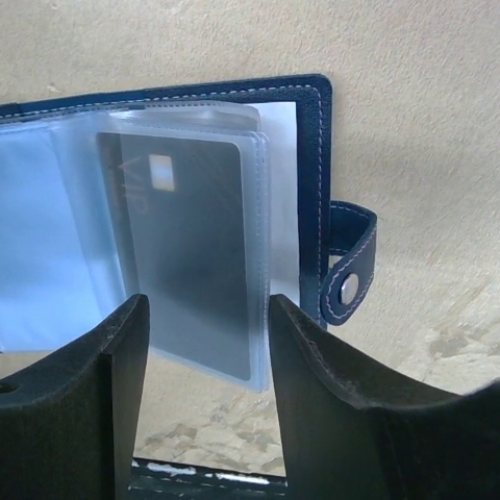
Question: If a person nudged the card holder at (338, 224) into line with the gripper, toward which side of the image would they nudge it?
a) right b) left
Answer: b) left

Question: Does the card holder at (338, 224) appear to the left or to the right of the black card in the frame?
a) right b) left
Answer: a) right

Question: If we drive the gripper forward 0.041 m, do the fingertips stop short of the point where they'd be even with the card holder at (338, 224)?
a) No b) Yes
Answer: a) No

